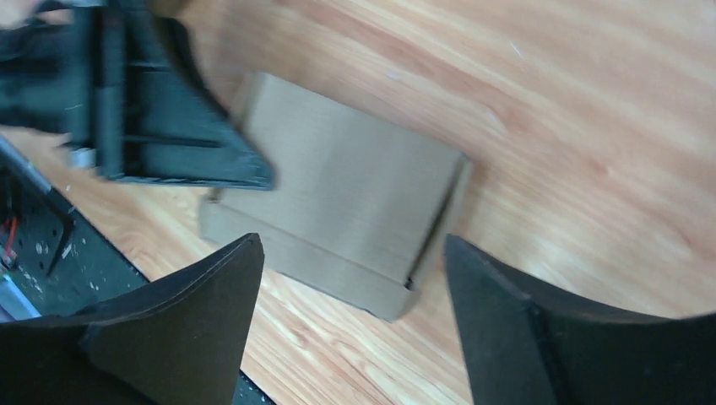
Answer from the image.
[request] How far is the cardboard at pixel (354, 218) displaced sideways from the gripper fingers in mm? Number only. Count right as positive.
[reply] +6
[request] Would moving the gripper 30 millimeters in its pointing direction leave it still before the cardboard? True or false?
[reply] true
